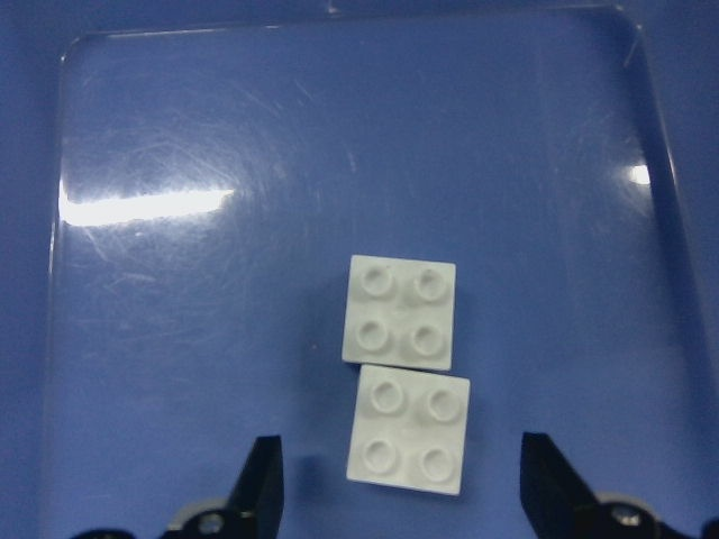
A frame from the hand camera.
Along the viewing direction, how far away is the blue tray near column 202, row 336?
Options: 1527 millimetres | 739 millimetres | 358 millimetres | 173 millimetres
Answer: 173 millimetres
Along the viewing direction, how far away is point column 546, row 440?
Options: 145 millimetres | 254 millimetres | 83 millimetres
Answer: 145 millimetres
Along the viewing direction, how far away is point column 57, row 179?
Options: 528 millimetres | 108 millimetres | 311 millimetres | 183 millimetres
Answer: 183 millimetres
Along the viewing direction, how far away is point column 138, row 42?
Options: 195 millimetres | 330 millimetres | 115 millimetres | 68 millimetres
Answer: 195 millimetres
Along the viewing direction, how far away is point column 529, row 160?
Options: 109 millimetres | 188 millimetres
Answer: 188 millimetres
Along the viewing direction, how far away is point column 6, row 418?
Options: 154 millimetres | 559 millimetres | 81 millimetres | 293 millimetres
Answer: 154 millimetres
